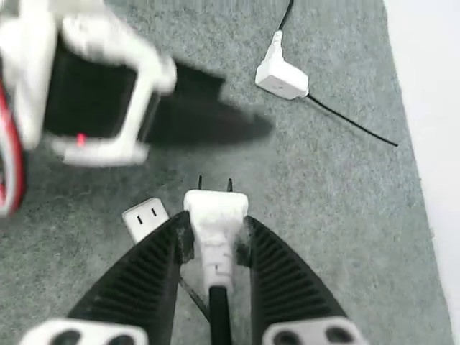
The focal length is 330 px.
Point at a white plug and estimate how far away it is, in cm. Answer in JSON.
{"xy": [216, 208], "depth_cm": 12.5}
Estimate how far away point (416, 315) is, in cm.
39.7
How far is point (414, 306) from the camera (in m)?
0.40
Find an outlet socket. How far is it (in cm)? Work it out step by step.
Location: (146, 218)
Opposite edges: (127, 228), (165, 209)
Span in pixels = √((165 - 127)² + (228 - 209)²) = 42 px
True span ≈ 3.4 cm
Distance from the camera = focal length · true span / span in pixels = 330 · 3.4 / 42 = 26.7 cm
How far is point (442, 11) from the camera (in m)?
0.42
